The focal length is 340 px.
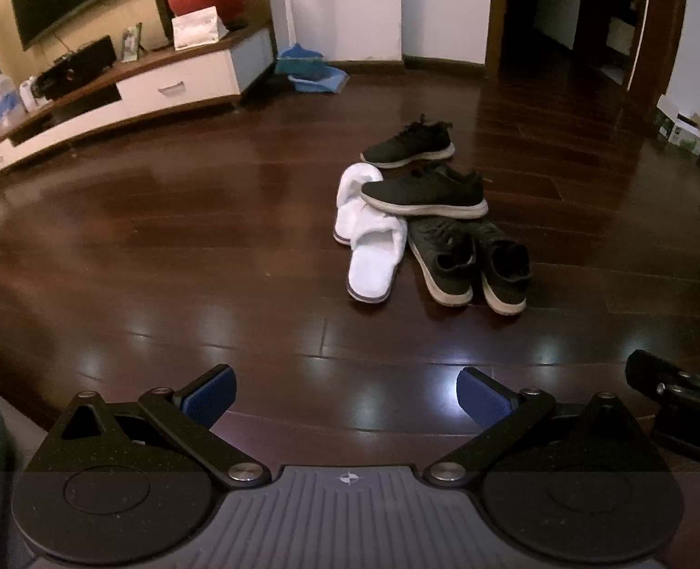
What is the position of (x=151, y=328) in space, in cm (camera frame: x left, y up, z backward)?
(39.2, -8.4, -58.8)

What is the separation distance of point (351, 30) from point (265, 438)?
4.949ft

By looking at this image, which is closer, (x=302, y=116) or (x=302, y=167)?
(x=302, y=167)

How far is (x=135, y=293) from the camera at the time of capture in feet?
2.109

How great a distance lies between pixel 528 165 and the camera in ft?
2.777

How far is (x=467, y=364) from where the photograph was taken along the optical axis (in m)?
0.519

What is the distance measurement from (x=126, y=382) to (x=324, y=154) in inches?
29.44

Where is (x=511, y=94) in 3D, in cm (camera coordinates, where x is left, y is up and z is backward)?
(-70.6, 83.8, -120.1)

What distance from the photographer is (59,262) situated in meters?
0.724

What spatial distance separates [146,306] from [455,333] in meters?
0.608

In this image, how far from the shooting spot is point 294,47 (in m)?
1.100

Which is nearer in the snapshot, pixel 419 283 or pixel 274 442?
pixel 274 442

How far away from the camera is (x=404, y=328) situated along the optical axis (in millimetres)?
567

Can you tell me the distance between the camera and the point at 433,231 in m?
0.627

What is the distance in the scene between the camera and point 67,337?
578 millimetres

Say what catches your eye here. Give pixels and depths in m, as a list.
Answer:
- black sneaker (425, 193): 0.625 m
- low white TV cabinet (166, 90): 1.009 m

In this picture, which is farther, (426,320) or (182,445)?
(426,320)

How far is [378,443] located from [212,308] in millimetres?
387
